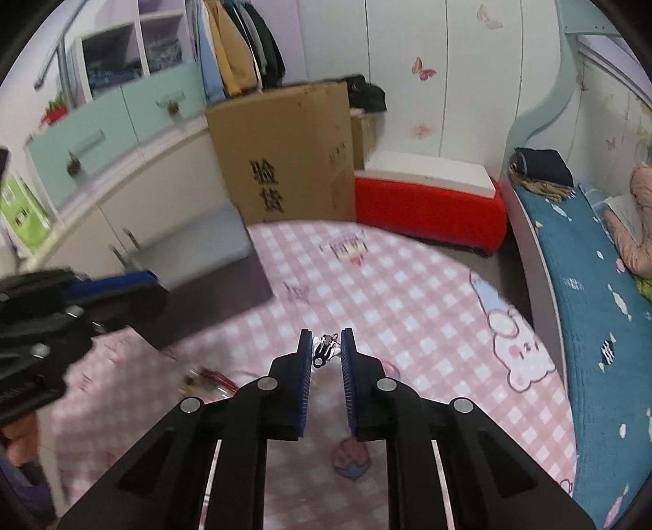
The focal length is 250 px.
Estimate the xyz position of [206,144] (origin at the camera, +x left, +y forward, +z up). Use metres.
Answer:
(0.459, 0.792, 0.492)

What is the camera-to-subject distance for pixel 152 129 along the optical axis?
62.6 cm

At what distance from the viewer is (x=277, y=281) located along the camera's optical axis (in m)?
0.26

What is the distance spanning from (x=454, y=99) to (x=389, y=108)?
1.182ft

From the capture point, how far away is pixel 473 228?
105.3 centimetres

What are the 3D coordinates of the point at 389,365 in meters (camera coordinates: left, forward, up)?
(-0.049, 0.184, -0.072)

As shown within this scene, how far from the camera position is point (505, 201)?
3.364 feet

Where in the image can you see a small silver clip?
(324, 350)

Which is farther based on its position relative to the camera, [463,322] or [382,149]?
[382,149]

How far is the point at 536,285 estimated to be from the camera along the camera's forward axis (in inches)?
25.25

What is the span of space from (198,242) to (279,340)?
115mm

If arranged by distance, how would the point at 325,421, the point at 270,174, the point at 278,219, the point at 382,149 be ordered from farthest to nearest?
the point at 382,149 > the point at 278,219 > the point at 270,174 > the point at 325,421

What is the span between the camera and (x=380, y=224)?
4.097ft

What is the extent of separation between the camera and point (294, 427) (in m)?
0.07

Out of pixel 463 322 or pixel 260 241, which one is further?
pixel 260 241

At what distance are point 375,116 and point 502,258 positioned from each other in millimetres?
1028

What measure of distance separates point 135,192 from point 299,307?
718 millimetres

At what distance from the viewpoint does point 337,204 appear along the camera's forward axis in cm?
93.1
